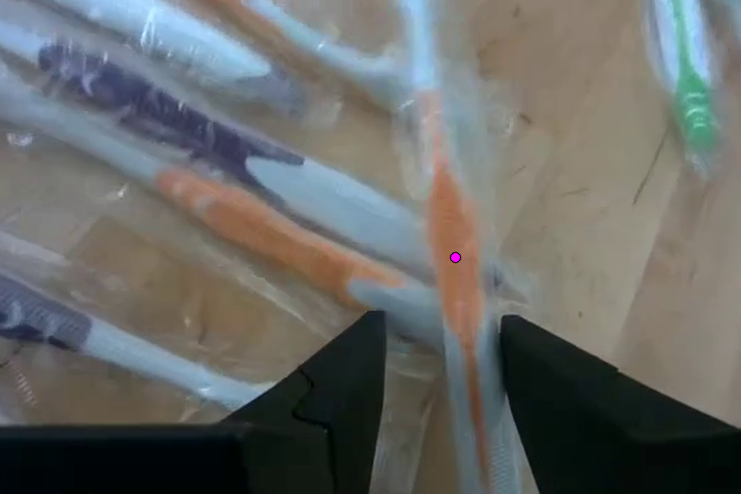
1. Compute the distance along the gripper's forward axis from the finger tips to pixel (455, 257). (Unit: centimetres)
I'd say 0.9 cm.
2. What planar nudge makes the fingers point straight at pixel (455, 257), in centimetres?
Jog 0.3 cm to the right and 1.6 cm up.
